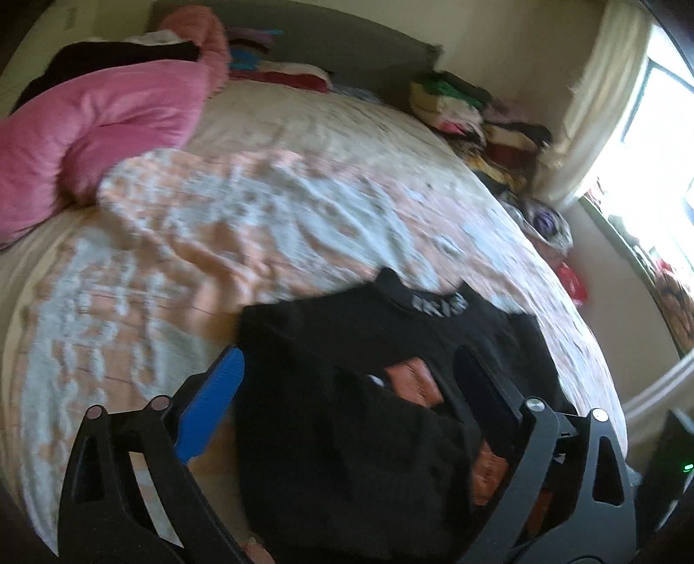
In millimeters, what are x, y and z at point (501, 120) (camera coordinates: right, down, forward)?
(1027, -1033, 1328)

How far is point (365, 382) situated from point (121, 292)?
0.24 meters

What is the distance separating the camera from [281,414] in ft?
0.54

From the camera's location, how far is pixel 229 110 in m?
0.65

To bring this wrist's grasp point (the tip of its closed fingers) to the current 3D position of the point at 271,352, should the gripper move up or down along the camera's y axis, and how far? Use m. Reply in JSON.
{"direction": "down", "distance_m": 0.022}

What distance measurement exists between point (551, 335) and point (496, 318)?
0.565 feet

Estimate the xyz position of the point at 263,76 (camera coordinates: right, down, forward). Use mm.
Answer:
(-457, -1110, 1121)

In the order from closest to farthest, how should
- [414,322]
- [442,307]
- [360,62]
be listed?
[414,322], [442,307], [360,62]

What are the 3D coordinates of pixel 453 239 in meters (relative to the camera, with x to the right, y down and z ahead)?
(0.201, -0.070, 0.470)

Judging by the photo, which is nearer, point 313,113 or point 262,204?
point 262,204

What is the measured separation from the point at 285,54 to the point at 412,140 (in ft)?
3.52

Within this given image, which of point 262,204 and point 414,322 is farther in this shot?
point 262,204

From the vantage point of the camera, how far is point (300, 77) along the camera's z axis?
1.19m

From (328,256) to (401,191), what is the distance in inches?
12.00

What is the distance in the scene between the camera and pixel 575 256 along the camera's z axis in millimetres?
1298

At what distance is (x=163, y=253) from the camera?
0.22 meters

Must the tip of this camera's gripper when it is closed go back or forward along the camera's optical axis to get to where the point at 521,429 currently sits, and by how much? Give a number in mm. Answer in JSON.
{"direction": "back", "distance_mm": 73}

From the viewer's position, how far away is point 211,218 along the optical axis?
0.30m

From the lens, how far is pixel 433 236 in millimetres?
445

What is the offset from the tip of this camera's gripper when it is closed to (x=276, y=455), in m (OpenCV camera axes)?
(-0.045, 0.082, 0.012)

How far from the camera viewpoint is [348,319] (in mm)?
245

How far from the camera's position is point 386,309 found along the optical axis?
0.880 ft

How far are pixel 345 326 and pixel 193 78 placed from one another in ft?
2.01

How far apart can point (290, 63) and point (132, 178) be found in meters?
1.50

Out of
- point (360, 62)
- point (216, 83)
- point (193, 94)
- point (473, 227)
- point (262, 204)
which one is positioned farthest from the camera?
point (360, 62)

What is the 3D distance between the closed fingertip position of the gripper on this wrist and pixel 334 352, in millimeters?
92

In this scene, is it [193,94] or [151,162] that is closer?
[151,162]
